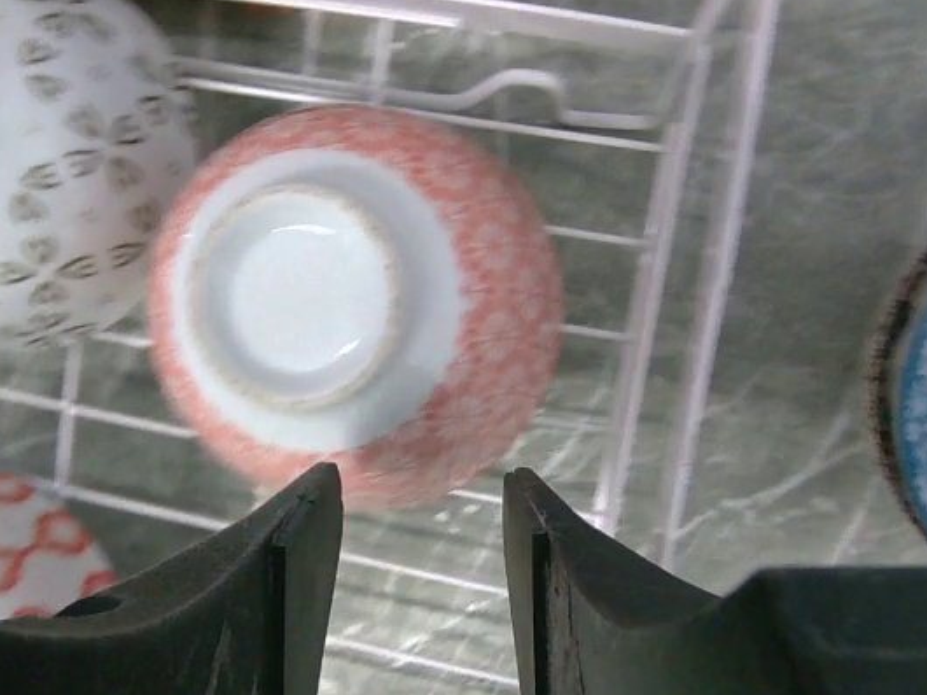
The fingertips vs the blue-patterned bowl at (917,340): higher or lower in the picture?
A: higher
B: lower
B
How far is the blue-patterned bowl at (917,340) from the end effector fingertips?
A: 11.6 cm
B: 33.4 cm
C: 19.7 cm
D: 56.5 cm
A
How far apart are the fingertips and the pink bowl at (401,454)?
1.3 cm
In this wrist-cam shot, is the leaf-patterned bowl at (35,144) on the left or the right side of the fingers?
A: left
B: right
A
